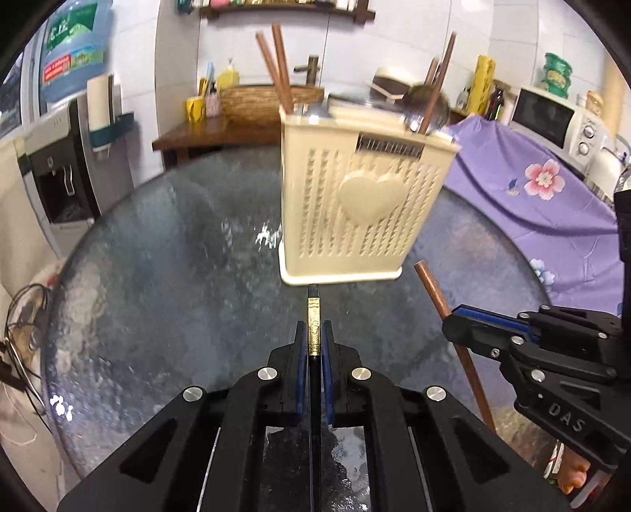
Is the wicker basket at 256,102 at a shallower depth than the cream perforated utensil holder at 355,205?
no
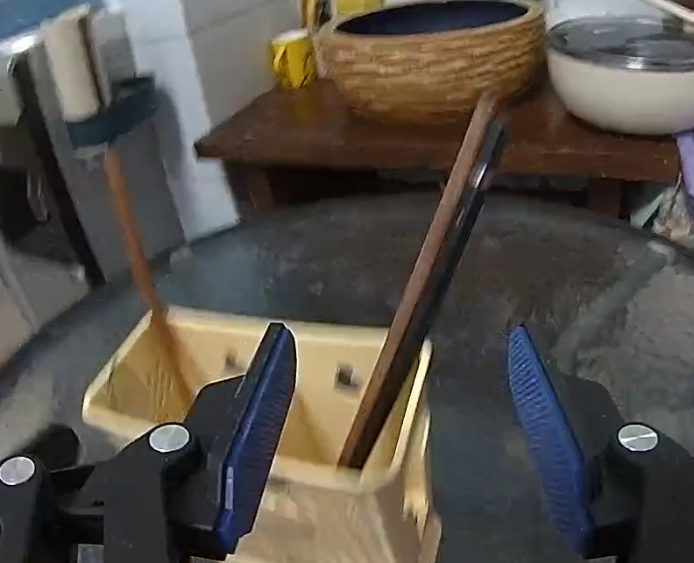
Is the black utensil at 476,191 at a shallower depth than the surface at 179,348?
yes
